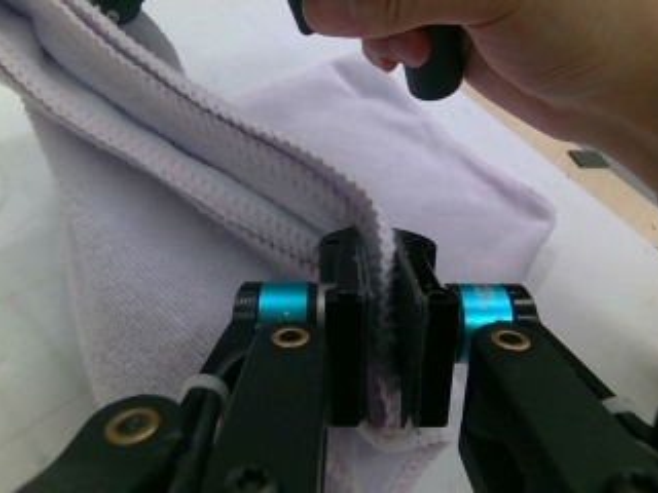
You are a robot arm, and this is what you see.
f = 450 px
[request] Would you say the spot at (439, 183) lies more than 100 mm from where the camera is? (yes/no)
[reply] yes
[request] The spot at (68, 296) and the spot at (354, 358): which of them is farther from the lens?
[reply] the spot at (68, 296)
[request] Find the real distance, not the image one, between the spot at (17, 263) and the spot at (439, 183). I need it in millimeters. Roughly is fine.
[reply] 235 mm
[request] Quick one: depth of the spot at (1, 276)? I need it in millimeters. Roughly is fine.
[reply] 169 mm
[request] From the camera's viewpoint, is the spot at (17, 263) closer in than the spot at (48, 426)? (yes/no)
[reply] no
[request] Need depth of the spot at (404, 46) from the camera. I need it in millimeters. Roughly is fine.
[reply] 166 mm
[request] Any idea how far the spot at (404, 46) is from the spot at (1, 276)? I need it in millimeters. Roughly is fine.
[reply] 175 mm
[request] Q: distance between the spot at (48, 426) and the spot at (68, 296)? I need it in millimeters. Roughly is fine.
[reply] 48 mm
